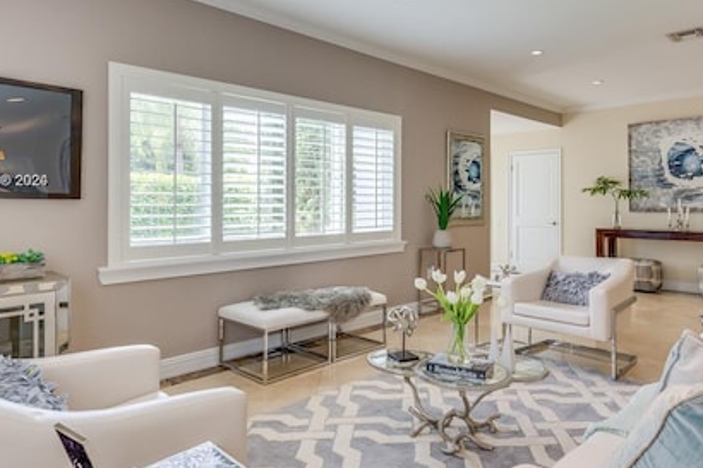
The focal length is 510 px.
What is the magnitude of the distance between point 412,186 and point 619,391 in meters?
2.78

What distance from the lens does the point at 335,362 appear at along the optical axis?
3991 mm

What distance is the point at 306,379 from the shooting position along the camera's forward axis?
3.65m

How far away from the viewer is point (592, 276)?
12.9 feet

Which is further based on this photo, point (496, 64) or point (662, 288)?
point (662, 288)

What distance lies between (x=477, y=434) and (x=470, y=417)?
0.09 meters

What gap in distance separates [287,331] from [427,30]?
2.86m

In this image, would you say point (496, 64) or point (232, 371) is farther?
point (496, 64)

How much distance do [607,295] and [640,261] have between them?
4156 mm

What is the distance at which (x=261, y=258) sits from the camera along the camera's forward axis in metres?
4.10

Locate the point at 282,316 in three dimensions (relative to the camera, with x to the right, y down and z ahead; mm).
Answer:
(-467, 552, 3588)

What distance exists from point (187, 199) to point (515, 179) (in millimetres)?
6462

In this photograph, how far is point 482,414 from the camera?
3.01 m

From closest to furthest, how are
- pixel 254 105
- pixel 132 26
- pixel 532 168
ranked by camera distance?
pixel 132 26 → pixel 254 105 → pixel 532 168

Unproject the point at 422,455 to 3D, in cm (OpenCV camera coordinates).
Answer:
(35, 107, 258)

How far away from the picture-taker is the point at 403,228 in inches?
209

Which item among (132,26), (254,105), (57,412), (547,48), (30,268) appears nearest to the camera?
(57,412)

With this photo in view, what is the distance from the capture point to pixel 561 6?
12.0ft

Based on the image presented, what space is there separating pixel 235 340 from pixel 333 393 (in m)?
1.03

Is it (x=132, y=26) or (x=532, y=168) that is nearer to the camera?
(x=132, y=26)

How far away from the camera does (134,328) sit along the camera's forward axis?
11.5ft

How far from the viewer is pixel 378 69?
4889mm

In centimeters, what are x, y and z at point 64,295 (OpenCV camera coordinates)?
(-150, 31, 279)
